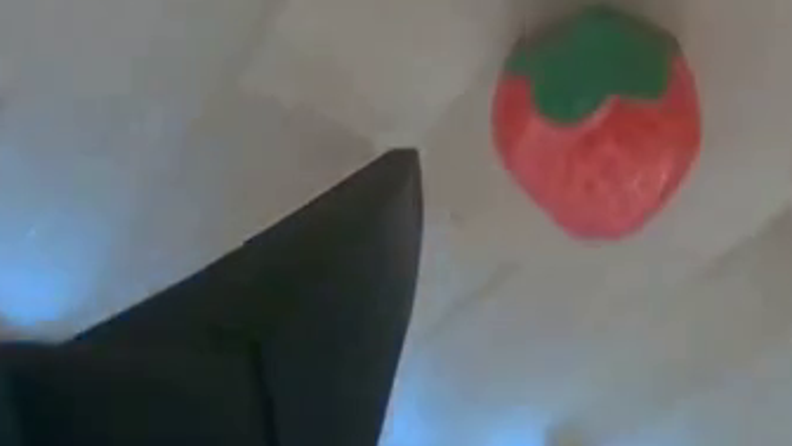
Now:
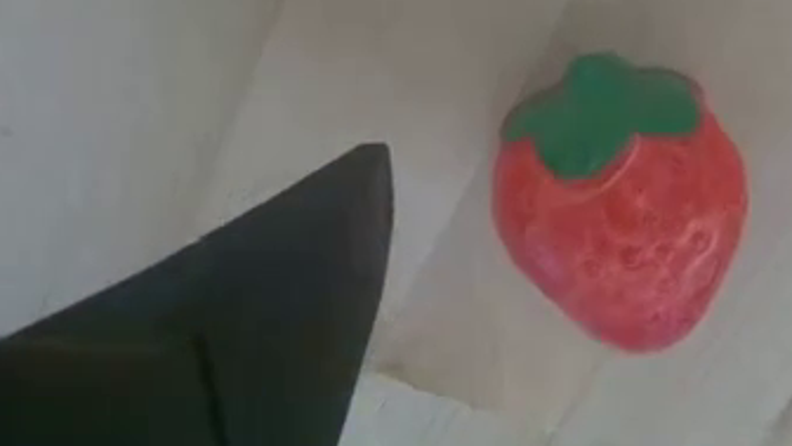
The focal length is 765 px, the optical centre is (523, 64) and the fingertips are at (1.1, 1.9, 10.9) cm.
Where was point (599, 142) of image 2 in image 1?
[581, 95]
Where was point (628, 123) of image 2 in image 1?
[607, 85]
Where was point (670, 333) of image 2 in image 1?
[619, 234]
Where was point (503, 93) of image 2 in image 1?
[514, 12]
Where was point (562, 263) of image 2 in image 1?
[540, 176]
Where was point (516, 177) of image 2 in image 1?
[512, 103]
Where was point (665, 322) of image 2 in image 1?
[616, 228]
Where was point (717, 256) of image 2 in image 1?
[665, 187]
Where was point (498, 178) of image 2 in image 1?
[498, 98]
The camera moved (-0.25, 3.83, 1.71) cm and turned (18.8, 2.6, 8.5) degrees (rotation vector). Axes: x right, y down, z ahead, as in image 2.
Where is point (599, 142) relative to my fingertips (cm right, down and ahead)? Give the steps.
Match in image 1: (581, 95)
Lens distortion: small
Without the rotation = (581, 95) rotated by (-18.8, -2.6, -8.5) degrees = (573, 351)
Shift in y = 351 - 142 = 209 px
Pixels from centre = 351 - 64 = 287 px
Depth = (focal length * move down - pixels from centre * move ahead) / shift = (765 * 3.83 - 287 * 1.71) / 209 = (2929.95 - 490.77) / 209 = 2439.18 / 209 = 11.7 cm
Right of the camera = (x - centre x) * depth / focal length = (599 - 523) * 11.7 / 765 = 1.2 cm
Down from the camera = (y - centre y) * depth / focal length = (142 - 64) * 11.7 / 765 = 1.2 cm
Offset = (right, down, depth) - fingertips = (1.2, 1.2, 11.7) - (1.1, 1.9, 10.9) = (0.1, -0.7, 0.8) cm
Between the fingers? maybe
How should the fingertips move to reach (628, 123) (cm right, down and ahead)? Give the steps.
Match in image 1: (607, 85)
Lens distortion: small
Without the rotation = (607, 85) rotated by (-18.8, -2.6, -8.5) degrees = (598, 335)
Shift in y = 335 - 123 = 212 px
Pixels from centre = 335 - 64 = 271 px
Depth = (focal length * move down - pixels from centre * move ahead) / shift = (765 * 3.83 - 271 * 1.71) / 212 = (2929.95 - 463.41) / 212 = 2466.54 / 212 = 11.6 cm
Right of the camera = (x - centre x) * depth / focal length = (628 - 523) * 11.6 / 765 = 1.6 cm
Down from the camera = (y - centre y) * depth / focal length = (123 - 64) * 11.6 / 765 = 0.9 cm
Offset = (right, down, depth) - fingertips = (1.6, 0.9, 11.6) - (1.1, 1.9, 10.9) = (0.5, -1.0, 0.7) cm
Between the fingers? maybe
